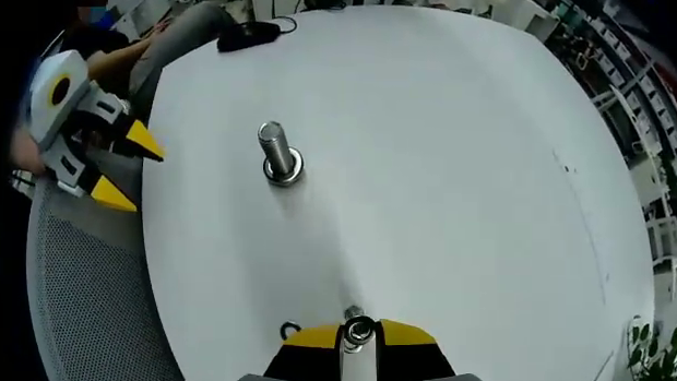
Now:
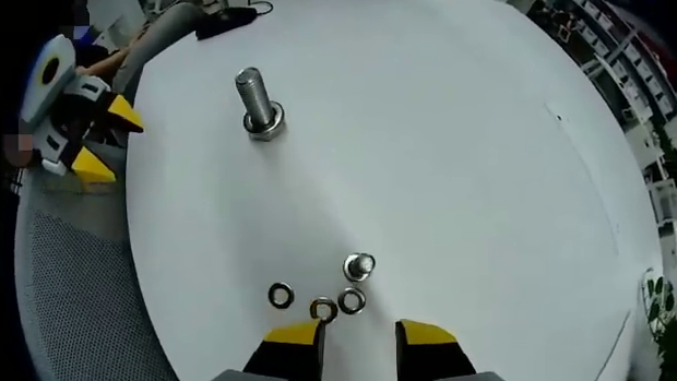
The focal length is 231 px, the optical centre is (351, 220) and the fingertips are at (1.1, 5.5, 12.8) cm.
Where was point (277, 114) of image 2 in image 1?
[297, 163]
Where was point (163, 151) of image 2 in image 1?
[180, 171]
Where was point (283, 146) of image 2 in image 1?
[301, 194]
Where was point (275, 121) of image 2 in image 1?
[295, 171]
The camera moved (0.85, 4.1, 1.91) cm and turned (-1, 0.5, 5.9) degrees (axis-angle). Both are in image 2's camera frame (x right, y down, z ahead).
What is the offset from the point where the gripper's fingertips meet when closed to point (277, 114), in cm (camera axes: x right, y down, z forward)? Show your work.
In image 1: (297, 163)
Lens distortion: too large to triangulate
Depth ≈ 17.2 cm
Right of the camera ≈ -6.2 cm
Down from the camera ≈ -9.0 cm
From the fingertips = (right, down, depth) - fingertips = (-6.2, -9.0, 17.2) - (1.1, 5.5, 12.8) = (-7.3, -14.5, 4.4) cm
Would the fingertips close on that exact spot? no
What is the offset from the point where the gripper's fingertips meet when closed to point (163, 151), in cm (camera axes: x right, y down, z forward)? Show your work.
In image 1: (180, 171)
Lens distortion: too large to triangulate
Depth ≈ 17.8 cm
Right of the camera ≈ -20.3 cm
Down from the camera ≈ -7.5 cm
From the fingertips = (right, down, depth) - fingertips = (-20.3, -7.5, 17.8) - (1.1, 5.5, 12.8) = (-21.4, -13.0, 5.0) cm
Would the fingertips close on that exact spot? no
